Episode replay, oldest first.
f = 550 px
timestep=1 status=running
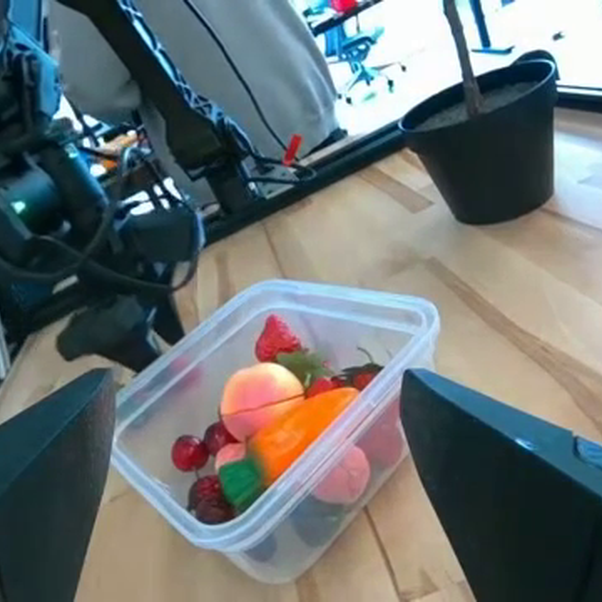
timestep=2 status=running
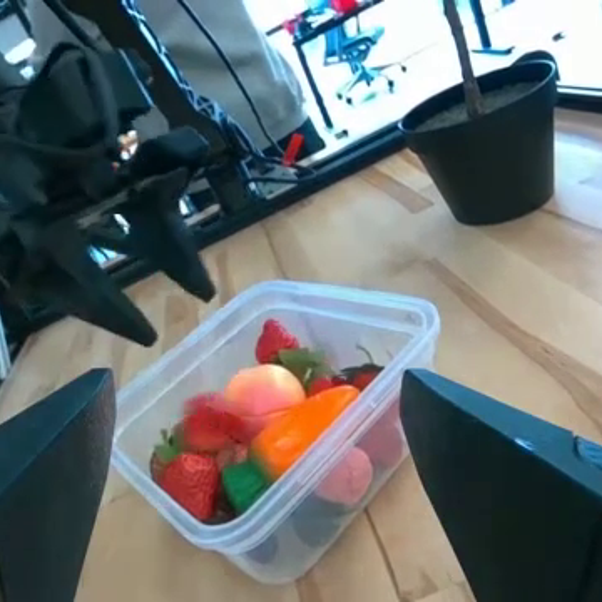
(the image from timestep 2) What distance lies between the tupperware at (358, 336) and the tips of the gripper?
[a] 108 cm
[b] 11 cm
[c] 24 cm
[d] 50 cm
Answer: c
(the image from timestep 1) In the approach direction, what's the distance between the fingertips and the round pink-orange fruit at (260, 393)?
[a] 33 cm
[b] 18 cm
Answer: b
